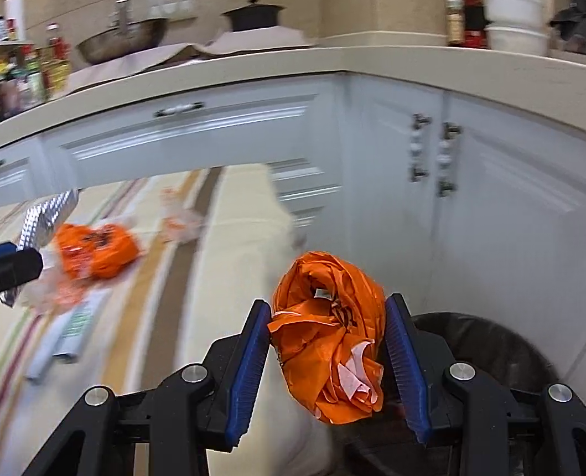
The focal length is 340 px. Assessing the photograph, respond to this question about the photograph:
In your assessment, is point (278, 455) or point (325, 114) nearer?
point (278, 455)

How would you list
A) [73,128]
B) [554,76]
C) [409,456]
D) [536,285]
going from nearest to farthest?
[554,76] < [409,456] < [536,285] < [73,128]

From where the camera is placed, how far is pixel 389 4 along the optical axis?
0.746 metres

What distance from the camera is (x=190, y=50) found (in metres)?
0.705

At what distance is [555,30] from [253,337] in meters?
1.001

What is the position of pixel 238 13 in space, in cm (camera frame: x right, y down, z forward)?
(-18.2, -67.4, 86.1)

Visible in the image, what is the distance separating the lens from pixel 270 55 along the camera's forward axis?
0.694m

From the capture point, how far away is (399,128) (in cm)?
59.4

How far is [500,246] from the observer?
39.6 centimetres

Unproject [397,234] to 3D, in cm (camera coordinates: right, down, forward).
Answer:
(22.4, -0.6, 71.0)

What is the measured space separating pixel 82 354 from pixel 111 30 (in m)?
0.899

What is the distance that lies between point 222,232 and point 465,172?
34.6 centimetres

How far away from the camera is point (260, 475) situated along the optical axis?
0.140m

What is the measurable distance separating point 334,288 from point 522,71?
1.049 ft

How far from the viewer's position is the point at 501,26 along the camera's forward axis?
62.3 centimetres

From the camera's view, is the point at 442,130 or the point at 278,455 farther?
the point at 442,130

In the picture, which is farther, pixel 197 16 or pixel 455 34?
pixel 197 16

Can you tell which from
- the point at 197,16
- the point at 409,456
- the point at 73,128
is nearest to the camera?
the point at 409,456

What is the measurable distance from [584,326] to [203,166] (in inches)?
32.03

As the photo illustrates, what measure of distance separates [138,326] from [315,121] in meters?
0.705

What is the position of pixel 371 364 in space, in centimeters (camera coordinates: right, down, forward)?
(2.3, 3.8, 9.6)

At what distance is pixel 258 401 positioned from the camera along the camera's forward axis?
181 millimetres

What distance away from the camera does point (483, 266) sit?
0.441 m
